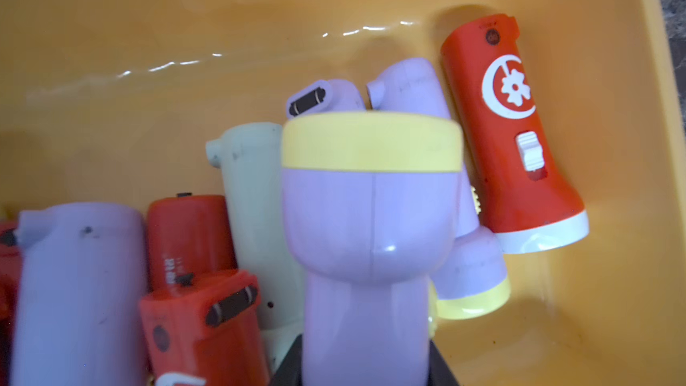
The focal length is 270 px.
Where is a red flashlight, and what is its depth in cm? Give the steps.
Pixel: (515, 124)
Edge pixels: (463, 25), (546, 250)
Size in the image = sqrt((546 - 463)^2 + (250 - 25)^2) = 240 px
True size: about 11.3 cm
Depth = focal length * true size / size in the image = 270 * 11.3 / 240 = 12.7 cm
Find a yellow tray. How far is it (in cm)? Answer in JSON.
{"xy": [174, 19], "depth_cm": 12.6}
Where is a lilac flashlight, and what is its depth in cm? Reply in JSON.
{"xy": [372, 223], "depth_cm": 6.1}
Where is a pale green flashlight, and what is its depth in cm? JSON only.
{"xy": [253, 190], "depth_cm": 12.0}
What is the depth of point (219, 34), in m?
0.14
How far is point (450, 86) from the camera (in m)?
0.16
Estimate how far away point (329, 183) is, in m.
0.06
